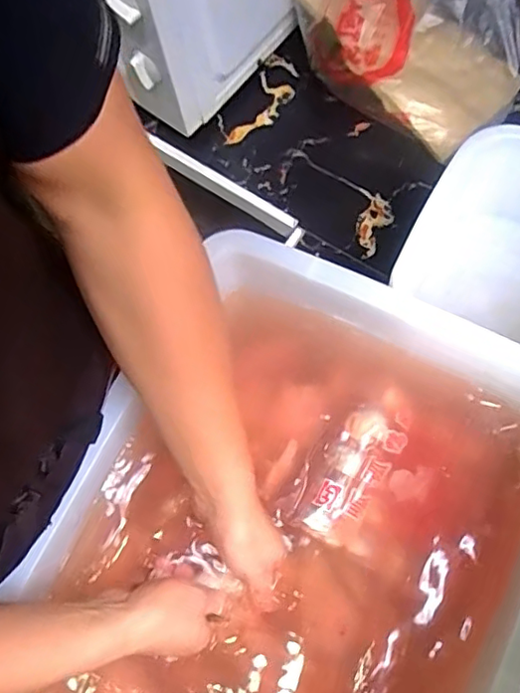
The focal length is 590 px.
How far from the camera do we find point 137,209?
1.129 ft

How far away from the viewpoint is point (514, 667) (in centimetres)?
42.6

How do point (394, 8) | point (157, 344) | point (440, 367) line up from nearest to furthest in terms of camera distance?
point (157, 344), point (440, 367), point (394, 8)

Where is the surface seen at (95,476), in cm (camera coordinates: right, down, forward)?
(-13.3, 11.0, 47.9)

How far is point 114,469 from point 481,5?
23.82 inches

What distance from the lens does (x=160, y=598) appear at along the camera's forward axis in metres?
0.430

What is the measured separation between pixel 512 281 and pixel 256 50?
1.246 ft

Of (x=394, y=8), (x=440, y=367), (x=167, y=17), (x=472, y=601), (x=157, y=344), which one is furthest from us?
(x=394, y=8)

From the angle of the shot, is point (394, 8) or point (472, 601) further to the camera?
point (394, 8)

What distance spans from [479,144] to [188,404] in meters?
0.381

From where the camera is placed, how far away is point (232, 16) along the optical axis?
65.5 centimetres

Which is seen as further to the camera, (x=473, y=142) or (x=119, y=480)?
(x=473, y=142)

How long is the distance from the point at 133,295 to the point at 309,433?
0.225m

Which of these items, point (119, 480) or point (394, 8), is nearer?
point (119, 480)

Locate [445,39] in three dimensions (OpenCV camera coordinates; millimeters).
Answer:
(203, -320, 680)

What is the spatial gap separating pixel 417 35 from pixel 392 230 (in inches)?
7.67

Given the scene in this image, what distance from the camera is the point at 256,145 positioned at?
28.93 inches

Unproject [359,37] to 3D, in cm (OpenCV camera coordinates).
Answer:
(10.5, -30.7, 65.6)

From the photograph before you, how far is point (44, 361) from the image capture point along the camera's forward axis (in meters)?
0.363

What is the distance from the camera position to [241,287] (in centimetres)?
56.6

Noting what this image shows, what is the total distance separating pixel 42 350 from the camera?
1.181 feet

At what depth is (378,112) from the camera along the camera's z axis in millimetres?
704
